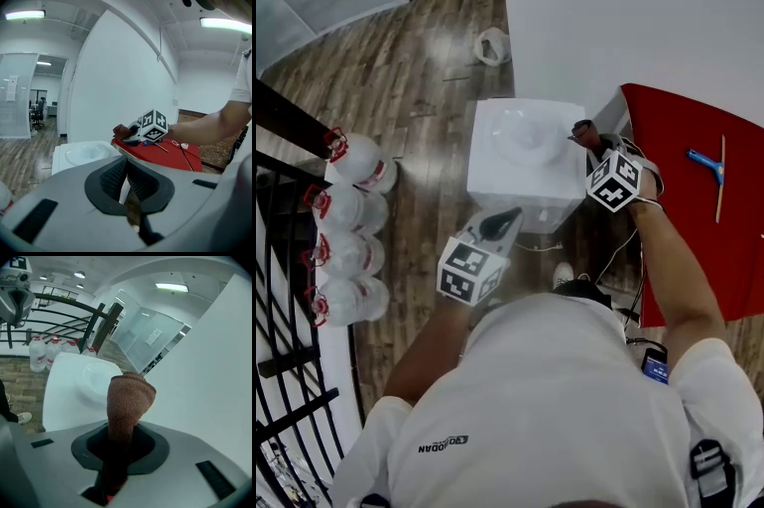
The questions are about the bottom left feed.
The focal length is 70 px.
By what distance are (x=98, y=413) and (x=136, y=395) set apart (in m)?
0.129

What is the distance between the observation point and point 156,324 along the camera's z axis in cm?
231.0

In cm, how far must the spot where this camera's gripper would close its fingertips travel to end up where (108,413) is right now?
3.2

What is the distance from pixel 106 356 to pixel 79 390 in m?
2.208

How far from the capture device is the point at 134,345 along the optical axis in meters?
3.016

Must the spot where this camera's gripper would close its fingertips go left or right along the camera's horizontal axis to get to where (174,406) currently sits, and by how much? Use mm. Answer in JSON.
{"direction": "right", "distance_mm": 244}

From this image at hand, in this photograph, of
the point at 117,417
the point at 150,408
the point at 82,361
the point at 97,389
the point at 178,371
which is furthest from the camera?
the point at 150,408

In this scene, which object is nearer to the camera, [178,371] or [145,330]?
[178,371]

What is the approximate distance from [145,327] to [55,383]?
3.535 metres

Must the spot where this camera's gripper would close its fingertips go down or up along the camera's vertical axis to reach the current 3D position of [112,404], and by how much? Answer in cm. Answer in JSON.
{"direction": "up", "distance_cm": 2.8}

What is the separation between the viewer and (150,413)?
1.273ft

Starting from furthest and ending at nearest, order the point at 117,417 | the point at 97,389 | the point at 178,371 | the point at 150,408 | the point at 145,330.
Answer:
1. the point at 145,330
2. the point at 150,408
3. the point at 178,371
4. the point at 97,389
5. the point at 117,417

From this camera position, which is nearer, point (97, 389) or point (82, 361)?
point (97, 389)

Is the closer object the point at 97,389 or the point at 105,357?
the point at 97,389

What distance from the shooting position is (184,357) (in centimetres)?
28.9

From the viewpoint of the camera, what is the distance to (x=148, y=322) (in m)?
2.551

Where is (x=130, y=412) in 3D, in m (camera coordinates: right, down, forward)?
(0.005, 0.032, 0.074)

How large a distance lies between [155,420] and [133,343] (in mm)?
3364

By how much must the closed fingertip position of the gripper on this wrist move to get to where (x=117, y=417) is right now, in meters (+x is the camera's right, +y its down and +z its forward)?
(0.004, -0.016, -0.032)

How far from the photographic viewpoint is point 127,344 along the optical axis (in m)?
3.357

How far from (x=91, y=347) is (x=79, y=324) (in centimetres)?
160.3

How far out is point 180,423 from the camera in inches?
10.82

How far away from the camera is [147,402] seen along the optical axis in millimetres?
87

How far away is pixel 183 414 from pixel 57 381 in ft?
1.541

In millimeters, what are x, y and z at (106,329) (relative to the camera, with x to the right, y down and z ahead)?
(-336, -923, 1103)

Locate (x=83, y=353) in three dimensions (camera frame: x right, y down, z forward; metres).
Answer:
(-0.652, -0.448, 1.000)

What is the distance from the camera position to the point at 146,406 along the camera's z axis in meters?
0.087
